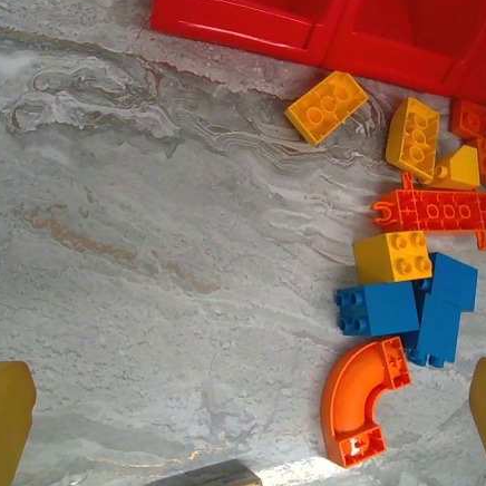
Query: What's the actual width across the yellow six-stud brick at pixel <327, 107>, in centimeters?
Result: Approximately 3.3 cm.
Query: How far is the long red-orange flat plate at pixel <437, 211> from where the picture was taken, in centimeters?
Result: 32.2 cm or so.
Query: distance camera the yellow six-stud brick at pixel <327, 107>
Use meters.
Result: Looks like 0.315 m.
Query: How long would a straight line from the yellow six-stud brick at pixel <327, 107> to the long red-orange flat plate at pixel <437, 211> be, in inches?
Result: Roughly 4.4 in in a straight line.
